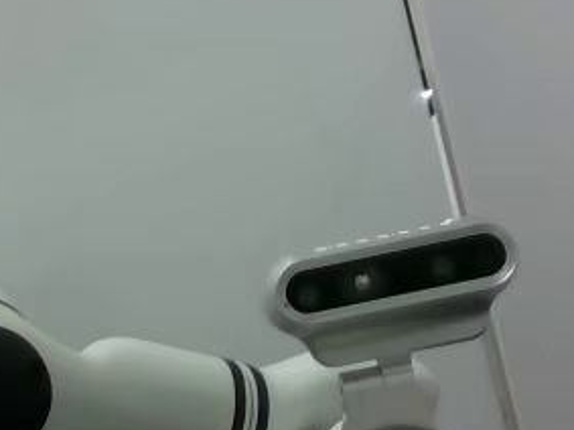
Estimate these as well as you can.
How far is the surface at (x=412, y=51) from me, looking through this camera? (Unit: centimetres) 71.1cm.
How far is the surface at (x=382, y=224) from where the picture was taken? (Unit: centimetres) 70.1cm.
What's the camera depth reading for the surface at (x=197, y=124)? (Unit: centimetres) 70.5cm.
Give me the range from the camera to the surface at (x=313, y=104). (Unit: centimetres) 70.7cm.
